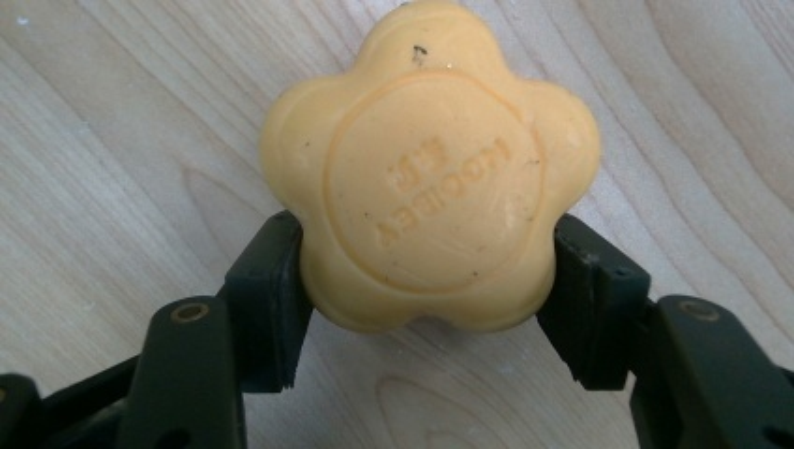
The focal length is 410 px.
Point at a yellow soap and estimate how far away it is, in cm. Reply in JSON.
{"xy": [431, 152], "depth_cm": 6.7}
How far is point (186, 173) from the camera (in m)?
0.103
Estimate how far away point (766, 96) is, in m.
0.102
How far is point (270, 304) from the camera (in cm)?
6.8
